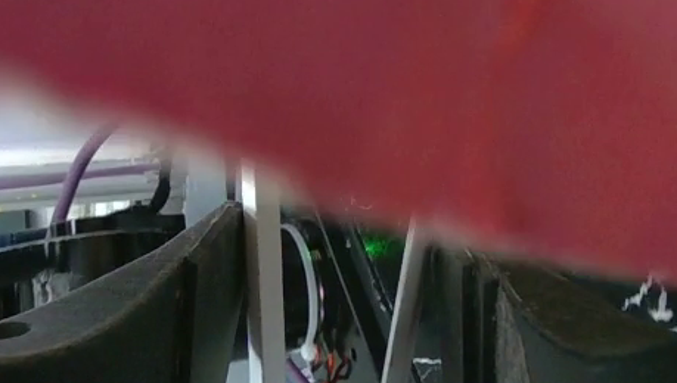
What is the true 3D distance from the point at <547, 290> to the point at <146, 338>? -> 5.4 cm
What is the true 3D distance from the point at <334, 242> to the point at <328, 217>? -> 1.5 cm
What is the true 3D distance from the point at <74, 320> to the point at <177, 343>? -> 2.0 cm
